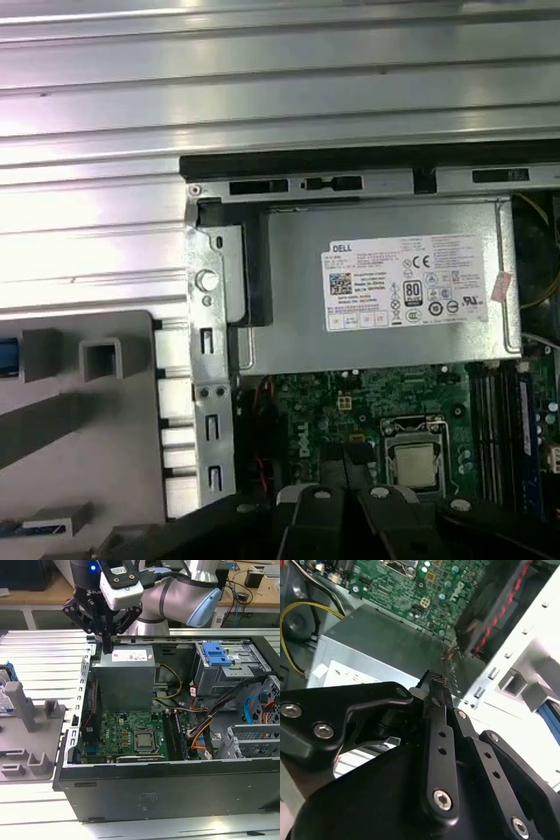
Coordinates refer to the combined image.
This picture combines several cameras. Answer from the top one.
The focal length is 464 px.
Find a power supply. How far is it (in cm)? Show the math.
Location: (374, 288)
Edge pixels: (244, 288), (515, 270)
Size in pixels = sqrt((515 - 244)**2 + (288 - 270)**2) = 272 px
Actual size ~ 12.9 cm
Distance from the camera = focal length * actual size / size in pixels = 464 * 12.9 / 272 = 22.0 cm
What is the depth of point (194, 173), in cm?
20.7
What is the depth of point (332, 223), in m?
0.219
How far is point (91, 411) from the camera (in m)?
0.364
